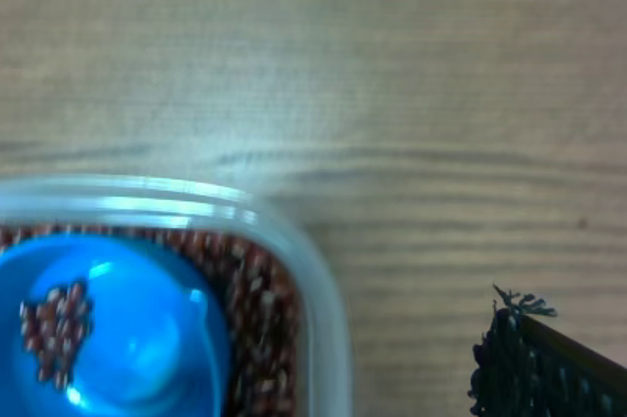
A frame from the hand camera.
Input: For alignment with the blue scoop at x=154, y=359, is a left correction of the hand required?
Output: yes
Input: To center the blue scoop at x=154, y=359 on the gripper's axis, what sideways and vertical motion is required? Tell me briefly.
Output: Move 3.2 cm to the left and 7.3 cm down.
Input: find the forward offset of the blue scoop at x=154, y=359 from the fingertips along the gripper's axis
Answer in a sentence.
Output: Projected onto the approach axis, the distance from the fingertips to the blue scoop at x=154, y=359 comes to 6.1 cm.
